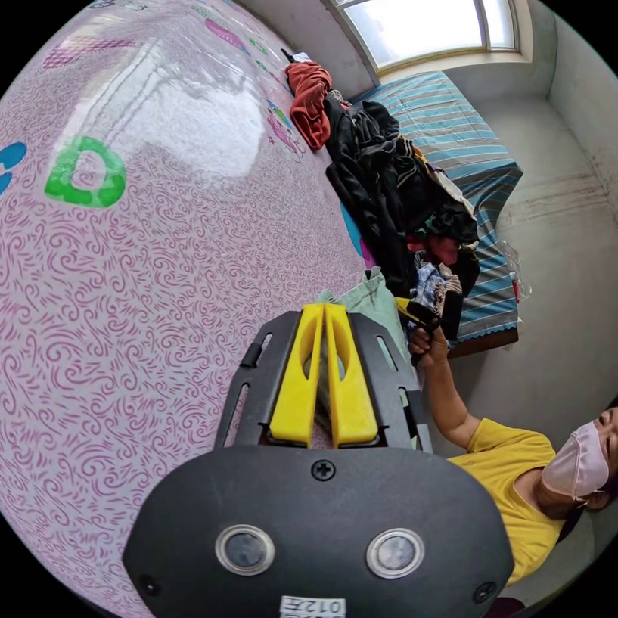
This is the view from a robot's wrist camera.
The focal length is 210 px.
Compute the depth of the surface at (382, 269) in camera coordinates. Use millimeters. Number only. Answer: 588
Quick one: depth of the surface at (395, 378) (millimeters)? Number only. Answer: 78
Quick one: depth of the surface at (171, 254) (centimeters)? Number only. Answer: 12
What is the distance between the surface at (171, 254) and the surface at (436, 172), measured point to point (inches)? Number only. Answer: 47
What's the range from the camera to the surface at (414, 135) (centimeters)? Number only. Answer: 115
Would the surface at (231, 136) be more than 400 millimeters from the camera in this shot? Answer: No.
